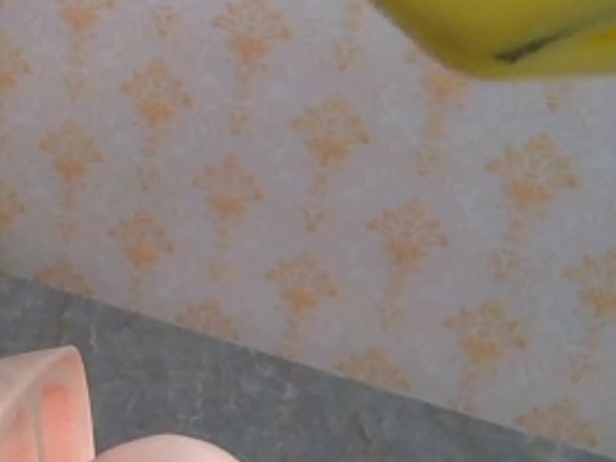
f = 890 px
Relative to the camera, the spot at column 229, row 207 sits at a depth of 709 mm.
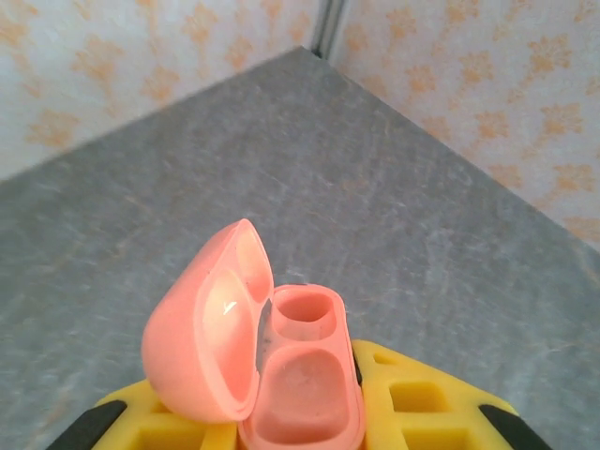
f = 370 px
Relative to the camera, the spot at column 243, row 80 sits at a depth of 586 mm.
